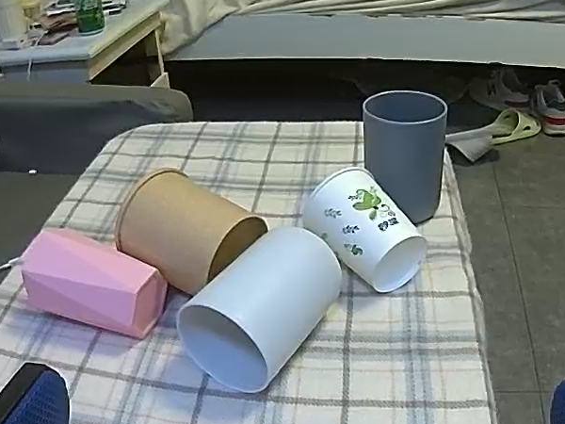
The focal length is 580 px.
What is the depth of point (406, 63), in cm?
196.0
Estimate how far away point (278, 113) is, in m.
1.914
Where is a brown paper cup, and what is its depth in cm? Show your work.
Position in the image: (179, 227)
Edge pixels: (162, 272), (208, 191)
Size in the image = sqrt((208 - 162)**2 + (272 - 191)**2) = 93 px
Actual size ~ 6.7 cm
Depth = focal length * actual size / size in the image = 580 * 6.7 / 93 = 41.8 cm
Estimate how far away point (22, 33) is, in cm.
128.5
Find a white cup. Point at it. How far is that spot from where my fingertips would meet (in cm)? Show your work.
Where the fingertips would meet: at (317, 363), depth ~ 12.9 cm
White cup: at (347, 210), depth ~ 43.1 cm
Forward = object depth - fingertip depth = 43.1 - 12.9 = 30.2 cm
Right of the fingertips ~ 2.4 cm
Down from the fingertips ~ -3.1 cm
Distance = sqrt(forward**2 + right**2 + down**2) = sqrt(30.2**2 + 2.4**2 + (-3.1)**2) = 30.5 cm
